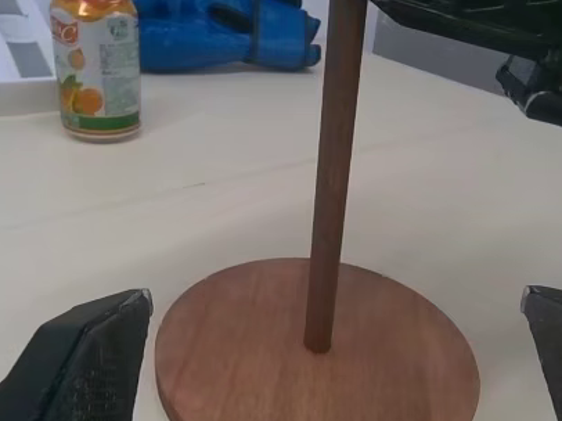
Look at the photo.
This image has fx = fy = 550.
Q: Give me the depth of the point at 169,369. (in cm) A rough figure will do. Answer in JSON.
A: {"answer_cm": 21}
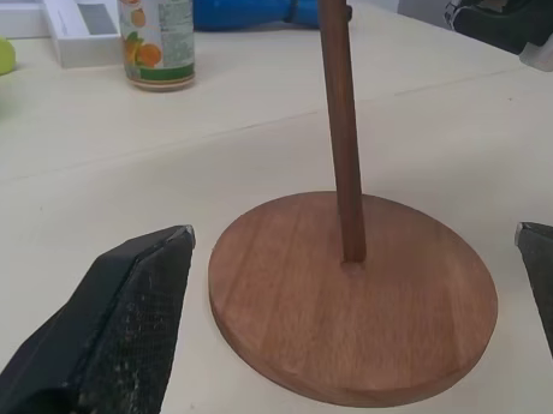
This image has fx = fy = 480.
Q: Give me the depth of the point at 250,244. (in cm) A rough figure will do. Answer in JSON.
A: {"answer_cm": 24}
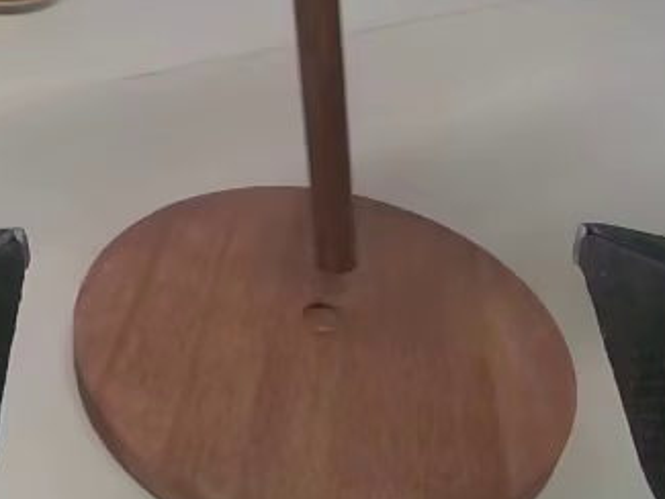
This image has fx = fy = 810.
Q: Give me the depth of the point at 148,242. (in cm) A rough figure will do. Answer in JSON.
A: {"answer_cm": 25}
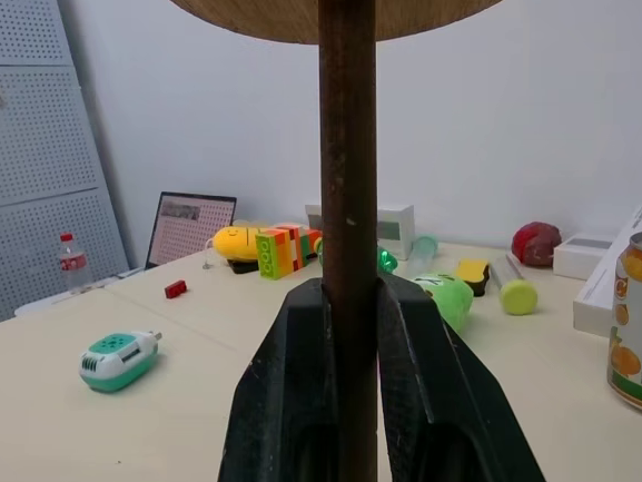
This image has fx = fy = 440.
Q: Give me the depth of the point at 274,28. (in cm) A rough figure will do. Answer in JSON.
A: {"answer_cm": 13}
